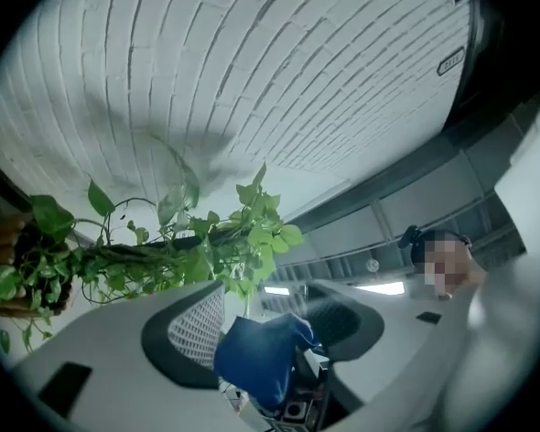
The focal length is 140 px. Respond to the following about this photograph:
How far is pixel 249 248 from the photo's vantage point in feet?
2.472

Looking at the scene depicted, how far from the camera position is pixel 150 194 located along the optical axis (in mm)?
634

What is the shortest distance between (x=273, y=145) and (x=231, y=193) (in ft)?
1.574

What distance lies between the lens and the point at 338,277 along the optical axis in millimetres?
2605

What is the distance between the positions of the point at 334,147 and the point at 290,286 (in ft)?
12.823

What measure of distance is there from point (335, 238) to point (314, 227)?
547mm

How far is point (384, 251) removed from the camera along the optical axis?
6.048 feet

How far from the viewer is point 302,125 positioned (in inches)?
22.40

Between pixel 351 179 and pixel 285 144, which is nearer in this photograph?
pixel 285 144

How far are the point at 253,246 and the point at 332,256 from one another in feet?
6.753

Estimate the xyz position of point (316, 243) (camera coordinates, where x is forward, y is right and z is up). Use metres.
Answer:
(2.593, 0.900, -0.547)

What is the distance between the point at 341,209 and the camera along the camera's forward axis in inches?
94.16

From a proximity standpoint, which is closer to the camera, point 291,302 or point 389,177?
point 389,177

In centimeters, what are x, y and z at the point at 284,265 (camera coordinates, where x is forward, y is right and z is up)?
(350.9, 37.3, -131.5)

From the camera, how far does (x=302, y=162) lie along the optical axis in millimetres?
888

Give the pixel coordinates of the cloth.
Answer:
[260, 355]

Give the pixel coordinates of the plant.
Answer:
[204,255]

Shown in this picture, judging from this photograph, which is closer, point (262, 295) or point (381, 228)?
point (381, 228)

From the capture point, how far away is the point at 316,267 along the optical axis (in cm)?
305.4
